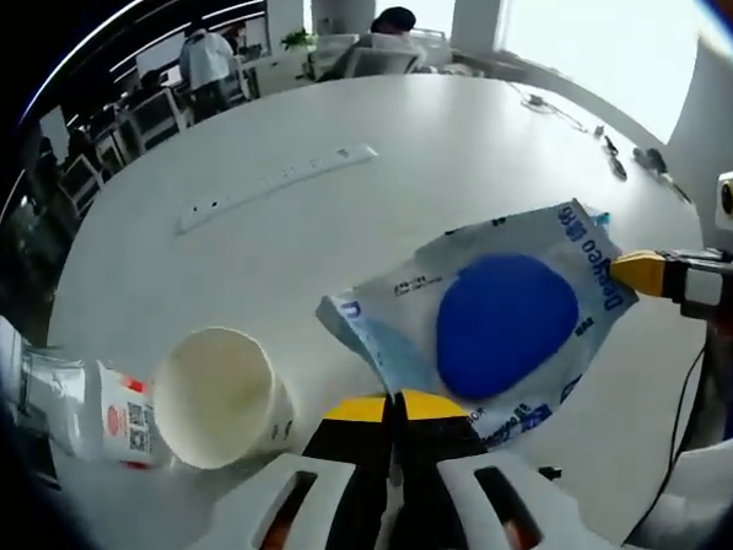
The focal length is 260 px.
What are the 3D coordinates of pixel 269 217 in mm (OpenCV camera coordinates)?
(-112, -65, 280)

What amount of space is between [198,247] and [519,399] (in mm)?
339

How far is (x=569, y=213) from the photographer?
15.4 centimetres

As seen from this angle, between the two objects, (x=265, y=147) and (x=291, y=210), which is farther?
(x=265, y=147)

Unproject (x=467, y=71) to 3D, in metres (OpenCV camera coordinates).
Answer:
(0.750, -1.620, 1.475)

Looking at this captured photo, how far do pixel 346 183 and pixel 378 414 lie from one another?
280 millimetres

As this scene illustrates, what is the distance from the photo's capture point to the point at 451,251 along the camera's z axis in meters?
0.15

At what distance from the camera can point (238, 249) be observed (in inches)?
10.01

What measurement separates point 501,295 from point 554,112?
1.02 meters

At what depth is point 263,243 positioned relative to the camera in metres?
0.26

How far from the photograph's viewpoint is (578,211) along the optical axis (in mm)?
150

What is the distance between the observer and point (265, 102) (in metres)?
0.61

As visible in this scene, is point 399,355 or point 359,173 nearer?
point 399,355

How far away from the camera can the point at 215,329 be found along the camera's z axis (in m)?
0.11

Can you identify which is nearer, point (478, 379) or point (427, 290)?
point (478, 379)

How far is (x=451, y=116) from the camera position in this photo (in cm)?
47.0

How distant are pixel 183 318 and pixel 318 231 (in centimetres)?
16.6

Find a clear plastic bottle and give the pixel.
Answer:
(60, 404)
